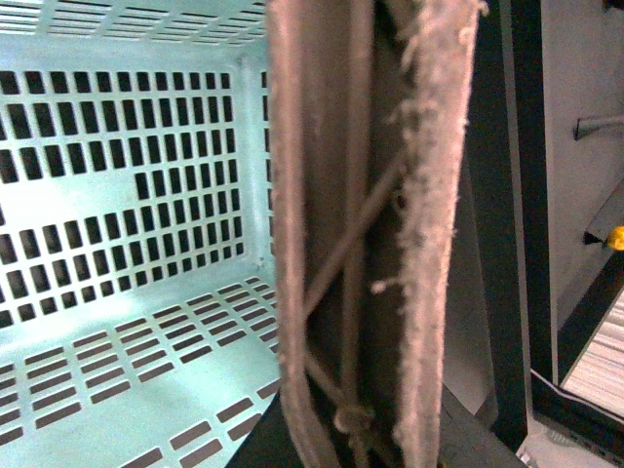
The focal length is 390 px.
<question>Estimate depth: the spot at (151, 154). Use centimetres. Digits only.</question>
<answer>30.6</answer>
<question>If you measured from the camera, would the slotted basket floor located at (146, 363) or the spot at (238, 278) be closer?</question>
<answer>slotted basket floor located at (146, 363)</answer>
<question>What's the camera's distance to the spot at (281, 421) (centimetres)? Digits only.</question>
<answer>6.2</answer>
